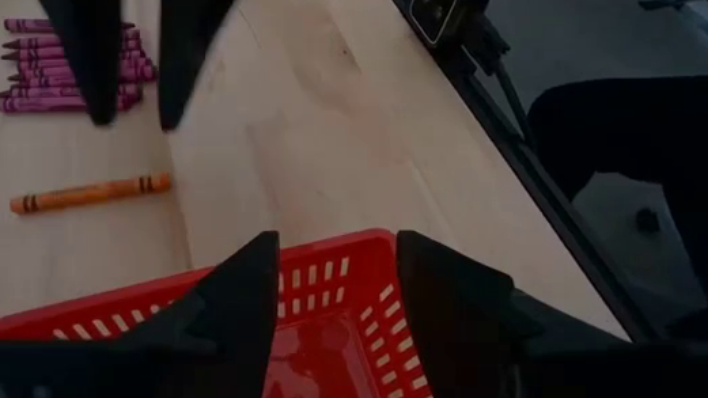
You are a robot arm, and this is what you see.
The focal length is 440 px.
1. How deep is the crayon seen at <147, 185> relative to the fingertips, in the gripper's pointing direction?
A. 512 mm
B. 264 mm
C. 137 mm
C.
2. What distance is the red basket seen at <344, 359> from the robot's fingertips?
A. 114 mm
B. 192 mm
A.
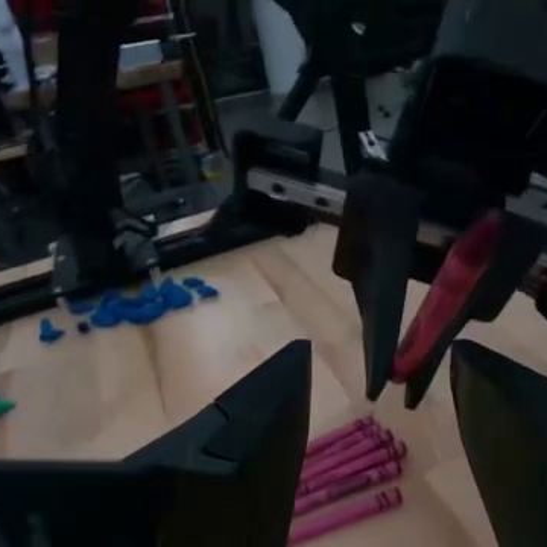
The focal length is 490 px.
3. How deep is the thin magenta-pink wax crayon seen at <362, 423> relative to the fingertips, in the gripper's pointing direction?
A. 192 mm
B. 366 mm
A.
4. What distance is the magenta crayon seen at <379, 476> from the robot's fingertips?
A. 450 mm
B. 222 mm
B.
